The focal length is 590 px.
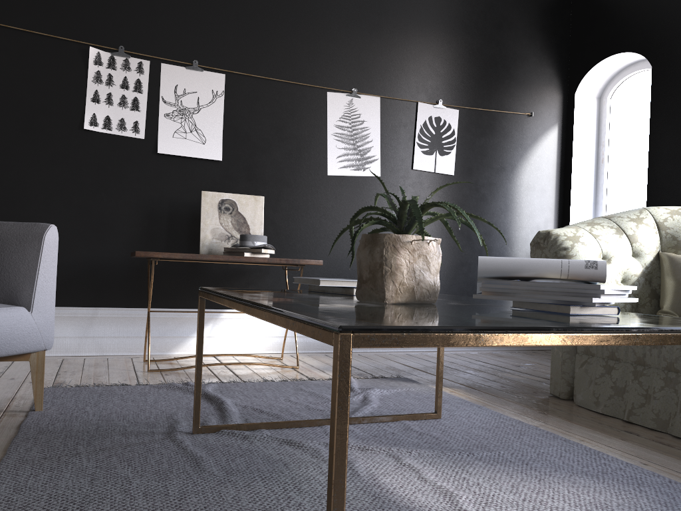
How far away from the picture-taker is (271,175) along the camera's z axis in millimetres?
4506

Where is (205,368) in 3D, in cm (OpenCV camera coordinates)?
(-85, 64, 373)

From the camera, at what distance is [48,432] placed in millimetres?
2180

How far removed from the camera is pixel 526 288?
1.53 meters

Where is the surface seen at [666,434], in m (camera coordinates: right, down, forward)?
(1.42, 0.73, 2.58)

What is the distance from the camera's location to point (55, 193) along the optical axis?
3949 millimetres

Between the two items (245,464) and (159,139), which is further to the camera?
(159,139)

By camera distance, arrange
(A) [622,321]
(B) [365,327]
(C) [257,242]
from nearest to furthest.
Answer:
(B) [365,327] < (A) [622,321] < (C) [257,242]

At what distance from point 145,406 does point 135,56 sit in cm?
263

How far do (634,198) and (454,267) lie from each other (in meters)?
1.73

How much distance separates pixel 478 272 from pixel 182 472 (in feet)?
3.57

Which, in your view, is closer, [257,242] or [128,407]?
[128,407]

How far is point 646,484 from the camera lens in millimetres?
1896

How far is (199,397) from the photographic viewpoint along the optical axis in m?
2.24

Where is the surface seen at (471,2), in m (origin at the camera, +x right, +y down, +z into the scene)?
(1.14, -2.32, 5.16)

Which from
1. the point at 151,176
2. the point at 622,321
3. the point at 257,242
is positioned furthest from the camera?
the point at 151,176

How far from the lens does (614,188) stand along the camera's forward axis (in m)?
5.45

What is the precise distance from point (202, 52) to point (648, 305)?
342 centimetres

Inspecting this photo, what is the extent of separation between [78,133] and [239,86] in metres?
1.18

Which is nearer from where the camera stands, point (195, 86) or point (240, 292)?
point (240, 292)

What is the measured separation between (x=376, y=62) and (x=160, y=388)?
10.4 feet

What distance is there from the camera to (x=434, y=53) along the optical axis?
503 centimetres

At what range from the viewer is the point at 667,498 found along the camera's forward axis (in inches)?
70.3
